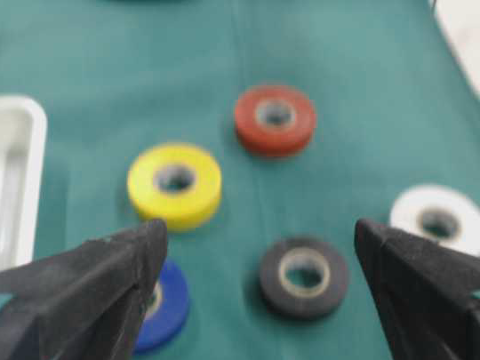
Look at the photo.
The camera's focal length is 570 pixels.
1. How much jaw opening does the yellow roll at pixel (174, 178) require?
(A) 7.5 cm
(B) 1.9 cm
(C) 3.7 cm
(A)
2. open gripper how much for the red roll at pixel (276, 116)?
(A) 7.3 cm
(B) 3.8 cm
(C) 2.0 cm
(A)
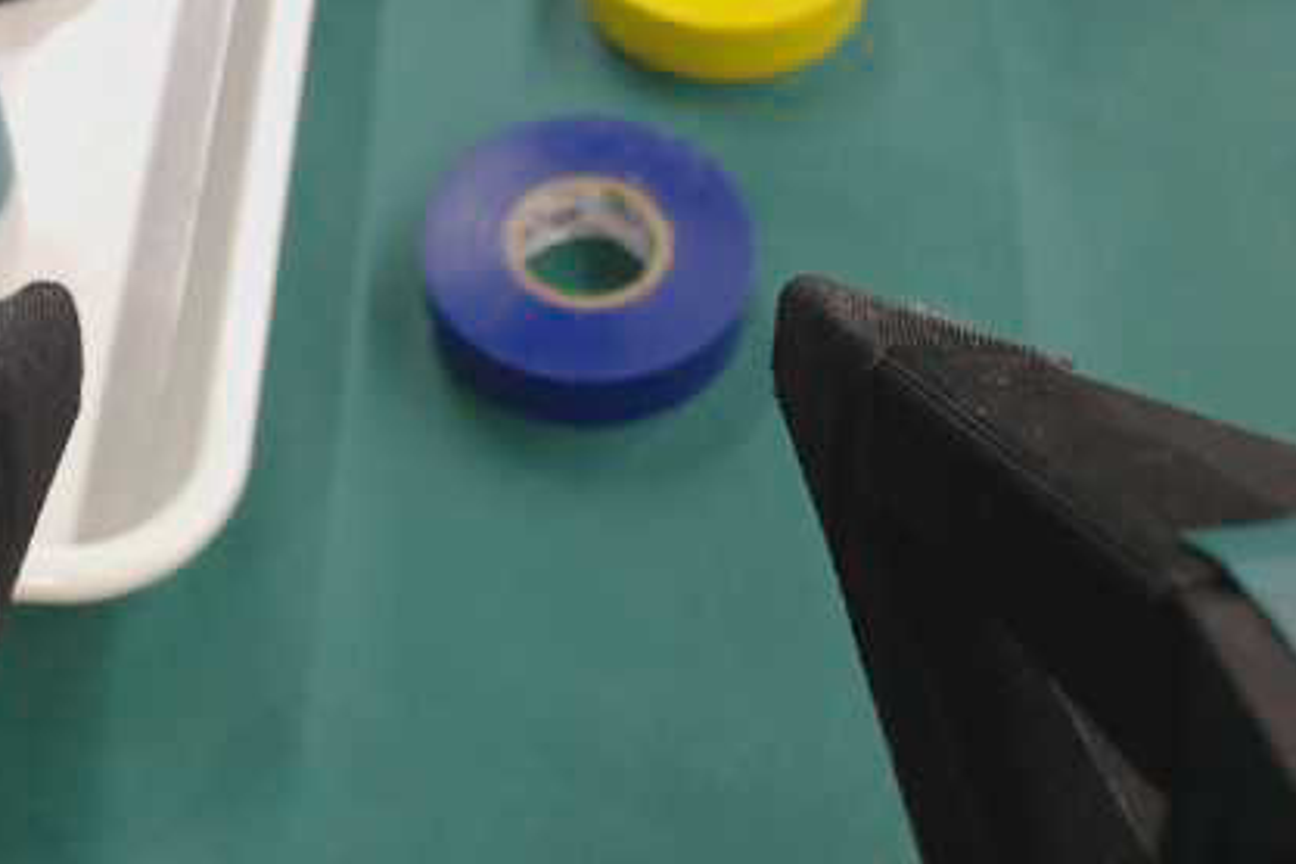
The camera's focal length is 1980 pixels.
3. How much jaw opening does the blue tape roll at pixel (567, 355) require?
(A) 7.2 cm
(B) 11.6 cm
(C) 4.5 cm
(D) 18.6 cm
(A)
